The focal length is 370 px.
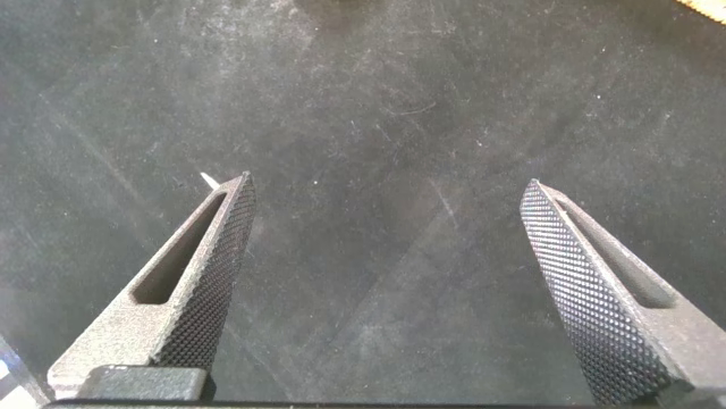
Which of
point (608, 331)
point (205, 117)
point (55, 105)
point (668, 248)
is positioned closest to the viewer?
point (608, 331)

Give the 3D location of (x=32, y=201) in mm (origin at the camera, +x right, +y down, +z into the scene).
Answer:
(-250, -5, 278)

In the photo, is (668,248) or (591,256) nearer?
(591,256)

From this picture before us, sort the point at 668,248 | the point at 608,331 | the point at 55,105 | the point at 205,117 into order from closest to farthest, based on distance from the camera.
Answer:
the point at 608,331
the point at 668,248
the point at 205,117
the point at 55,105

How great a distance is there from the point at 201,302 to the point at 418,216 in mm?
162

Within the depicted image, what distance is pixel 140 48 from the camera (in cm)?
28.0

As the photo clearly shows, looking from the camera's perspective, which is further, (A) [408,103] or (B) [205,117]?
(B) [205,117]

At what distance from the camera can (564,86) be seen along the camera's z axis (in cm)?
22.6

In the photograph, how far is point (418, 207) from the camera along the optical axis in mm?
231

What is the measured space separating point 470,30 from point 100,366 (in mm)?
256

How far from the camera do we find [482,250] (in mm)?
221

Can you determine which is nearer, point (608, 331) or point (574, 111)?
point (608, 331)

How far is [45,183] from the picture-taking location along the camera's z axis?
278 millimetres

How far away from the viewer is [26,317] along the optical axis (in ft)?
0.876

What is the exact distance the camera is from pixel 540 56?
23.1 centimetres

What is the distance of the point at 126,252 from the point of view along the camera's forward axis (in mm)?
259

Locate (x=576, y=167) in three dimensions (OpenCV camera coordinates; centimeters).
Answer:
(12.9, -2.5, 21.9)

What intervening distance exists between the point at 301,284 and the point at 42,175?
223 mm

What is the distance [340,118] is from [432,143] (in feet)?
0.206

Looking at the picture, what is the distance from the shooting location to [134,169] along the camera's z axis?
0.873 feet

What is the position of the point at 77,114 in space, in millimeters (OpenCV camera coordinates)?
(-218, -73, 281)

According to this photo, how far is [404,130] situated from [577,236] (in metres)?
0.156

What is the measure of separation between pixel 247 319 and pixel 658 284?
21.6 cm
